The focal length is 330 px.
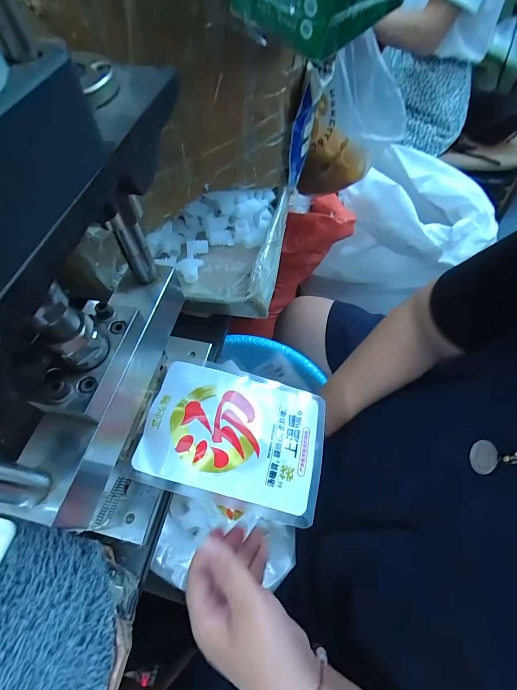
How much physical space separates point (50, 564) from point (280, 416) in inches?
9.49

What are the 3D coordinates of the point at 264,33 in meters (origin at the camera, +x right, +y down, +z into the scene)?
(0.004, -0.252, 0.267)

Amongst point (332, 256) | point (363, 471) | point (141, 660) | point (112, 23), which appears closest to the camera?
point (112, 23)

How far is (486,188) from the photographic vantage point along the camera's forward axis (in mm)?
940

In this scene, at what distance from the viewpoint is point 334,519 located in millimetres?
400

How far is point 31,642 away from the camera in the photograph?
26.8cm

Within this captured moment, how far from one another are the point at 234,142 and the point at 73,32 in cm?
17.5

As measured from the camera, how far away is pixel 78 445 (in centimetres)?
21.1

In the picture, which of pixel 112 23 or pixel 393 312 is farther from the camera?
pixel 393 312

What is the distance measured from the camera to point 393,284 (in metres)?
1.034

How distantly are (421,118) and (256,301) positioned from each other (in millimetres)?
808

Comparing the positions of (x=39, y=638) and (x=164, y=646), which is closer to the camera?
(x=39, y=638)

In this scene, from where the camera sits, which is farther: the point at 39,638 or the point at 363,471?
the point at 363,471

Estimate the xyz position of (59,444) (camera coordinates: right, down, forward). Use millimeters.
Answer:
(-127, 63, 210)

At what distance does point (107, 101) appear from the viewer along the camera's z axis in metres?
0.160

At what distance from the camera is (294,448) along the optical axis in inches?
12.45

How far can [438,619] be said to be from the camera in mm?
294

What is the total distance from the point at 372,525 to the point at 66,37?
0.535 metres

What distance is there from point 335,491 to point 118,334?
33.5 centimetres

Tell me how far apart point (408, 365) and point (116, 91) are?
0.398 metres

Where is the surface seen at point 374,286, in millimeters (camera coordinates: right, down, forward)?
(372, -186, 1054)

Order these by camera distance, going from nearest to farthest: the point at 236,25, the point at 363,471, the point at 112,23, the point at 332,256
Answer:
1. the point at 112,23
2. the point at 236,25
3. the point at 363,471
4. the point at 332,256

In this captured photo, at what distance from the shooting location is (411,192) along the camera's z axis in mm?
924
